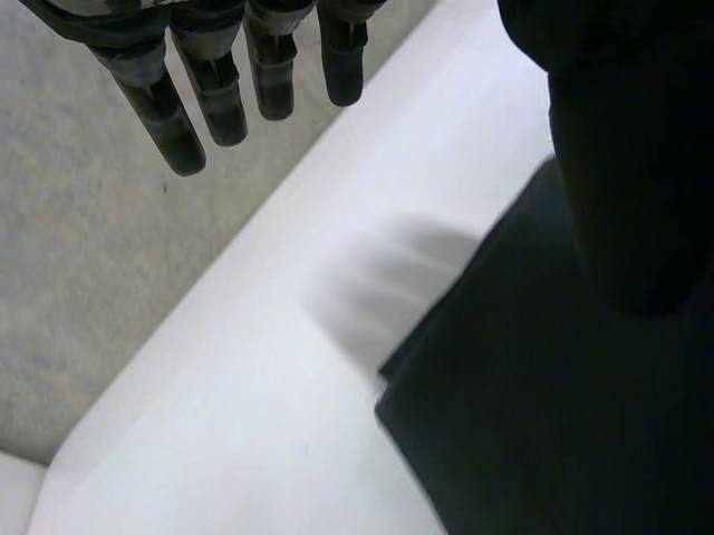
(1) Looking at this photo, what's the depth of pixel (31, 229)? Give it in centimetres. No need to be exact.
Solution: Its depth is about 47 centimetres.
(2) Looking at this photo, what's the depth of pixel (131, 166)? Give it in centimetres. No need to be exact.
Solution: Its depth is about 49 centimetres.
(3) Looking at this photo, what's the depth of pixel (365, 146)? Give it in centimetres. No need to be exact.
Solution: Its depth is about 45 centimetres.
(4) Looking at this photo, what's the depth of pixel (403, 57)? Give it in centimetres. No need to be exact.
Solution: Its depth is about 54 centimetres.
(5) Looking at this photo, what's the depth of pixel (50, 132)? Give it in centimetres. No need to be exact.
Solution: Its depth is about 45 centimetres.
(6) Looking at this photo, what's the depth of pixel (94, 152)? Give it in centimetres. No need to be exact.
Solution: Its depth is about 47 centimetres.
